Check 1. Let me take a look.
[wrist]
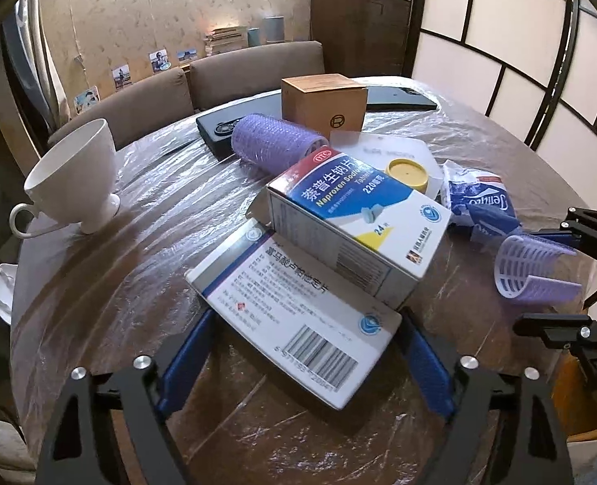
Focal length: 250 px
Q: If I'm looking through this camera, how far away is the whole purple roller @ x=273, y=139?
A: Along the camera's viewing axis, the whole purple roller @ x=273, y=139 is 15.9 centimetres out.
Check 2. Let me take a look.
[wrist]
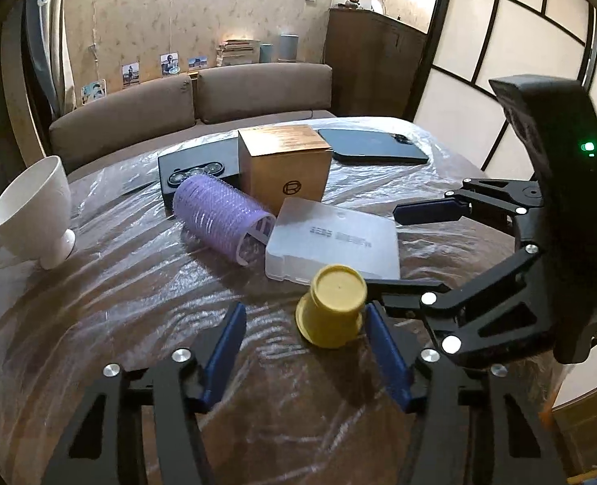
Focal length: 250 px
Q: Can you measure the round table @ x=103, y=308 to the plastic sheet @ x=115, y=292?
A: The distance of the round table @ x=103, y=308 from the plastic sheet @ x=115, y=292 is about 1.5 centimetres.
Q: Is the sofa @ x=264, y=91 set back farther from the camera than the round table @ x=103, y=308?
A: yes
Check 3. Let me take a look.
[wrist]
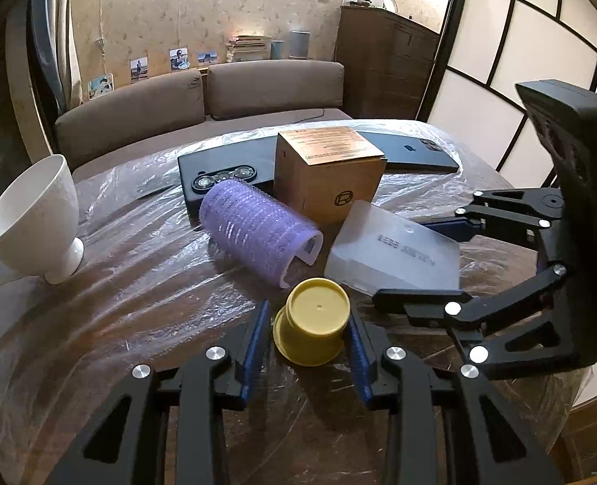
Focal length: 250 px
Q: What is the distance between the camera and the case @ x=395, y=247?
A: The distance between the camera and the case @ x=395, y=247 comes out to 13.4 centimetres.
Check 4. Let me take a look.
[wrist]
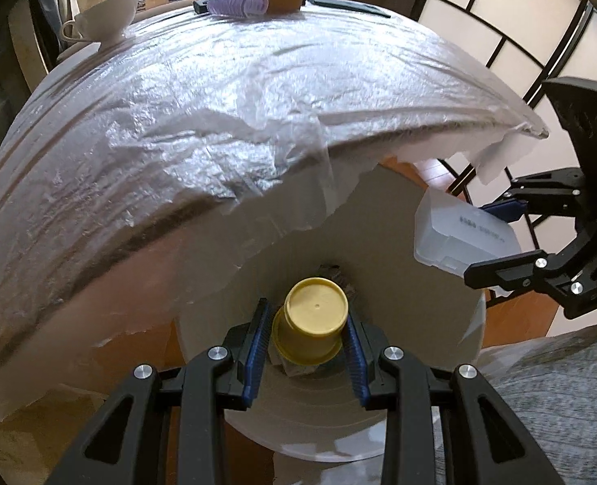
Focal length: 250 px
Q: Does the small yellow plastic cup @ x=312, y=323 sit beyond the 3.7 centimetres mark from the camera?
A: yes
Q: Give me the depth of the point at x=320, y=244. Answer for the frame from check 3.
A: The point at x=320, y=244 is at a depth of 13.9 centimetres.
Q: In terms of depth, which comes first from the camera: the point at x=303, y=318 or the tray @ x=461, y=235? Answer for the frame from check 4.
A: Comparing the point at x=303, y=318 and the tray @ x=461, y=235, the smaller distance from the camera belongs to the point at x=303, y=318.
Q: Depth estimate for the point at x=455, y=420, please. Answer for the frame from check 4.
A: The range from the camera to the point at x=455, y=420 is 5.0 centimetres.
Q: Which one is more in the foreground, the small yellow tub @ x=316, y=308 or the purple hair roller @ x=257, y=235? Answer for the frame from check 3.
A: Between the small yellow tub @ x=316, y=308 and the purple hair roller @ x=257, y=235, the one that comes first in depth is the small yellow tub.
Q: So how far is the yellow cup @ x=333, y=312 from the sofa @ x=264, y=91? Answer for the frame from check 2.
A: Straight-line distance, the yellow cup @ x=333, y=312 to the sofa @ x=264, y=91: 160.9 centimetres.
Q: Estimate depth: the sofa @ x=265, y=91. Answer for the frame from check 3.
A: Relative to the camera, the sofa @ x=265, y=91 sits at a depth of 132.0 centimetres.
